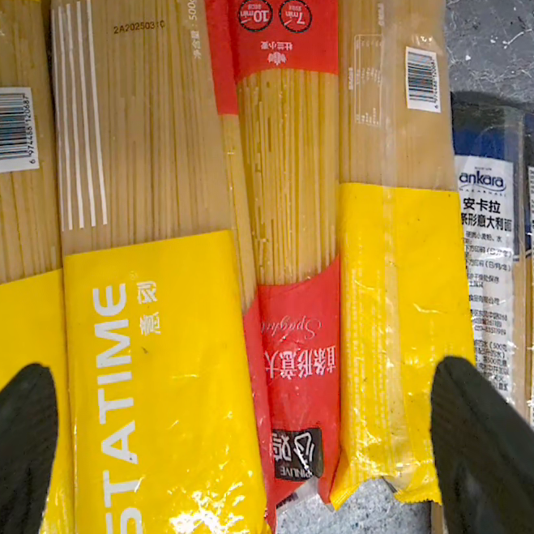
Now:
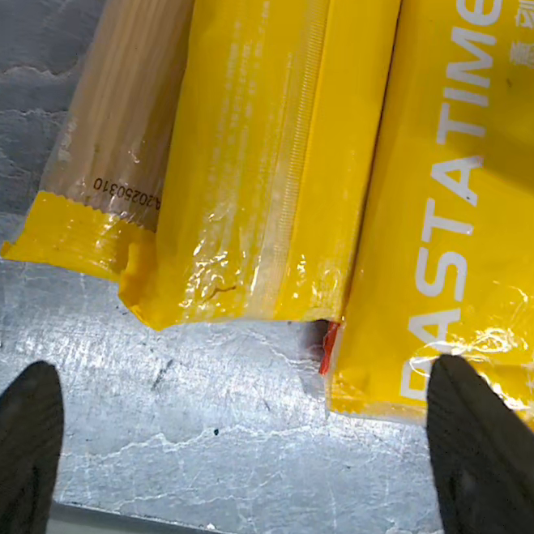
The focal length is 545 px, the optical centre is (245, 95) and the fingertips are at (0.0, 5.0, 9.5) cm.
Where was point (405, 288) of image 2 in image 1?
out of view
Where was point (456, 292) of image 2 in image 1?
out of view
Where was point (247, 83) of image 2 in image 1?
out of view
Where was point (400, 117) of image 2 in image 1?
[73, 413]
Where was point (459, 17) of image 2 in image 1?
[97, 315]
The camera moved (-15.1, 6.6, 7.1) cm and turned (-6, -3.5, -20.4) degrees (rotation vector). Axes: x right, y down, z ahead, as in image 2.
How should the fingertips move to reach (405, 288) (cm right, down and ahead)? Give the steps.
Same point in image 1: out of view, so can't triangulate
Estimated depth ≈ 17.6 cm
Right of the camera ≈ 5.2 cm
Down from the camera ≈ 5.8 cm
From the fingertips = (right, down, depth) - fingertips = (5.2, 5.8, 17.6) - (0.0, 5.0, 9.5) = (5.2, 0.8, 8.1) cm
Would the fingertips close on that exact spot? no
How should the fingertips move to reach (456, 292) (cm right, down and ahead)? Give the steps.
Same point in image 1: out of view, so can't triangulate
Estimated depth ≈ 17.4 cm
Right of the camera ≈ 6.8 cm
Down from the camera ≈ 5.9 cm
From the fingertips = (right, down, depth) - fingertips = (6.8, 5.9, 17.4) - (0.0, 5.0, 9.5) = (6.8, 0.9, 7.9) cm
Would the fingertips close on that exact spot? no
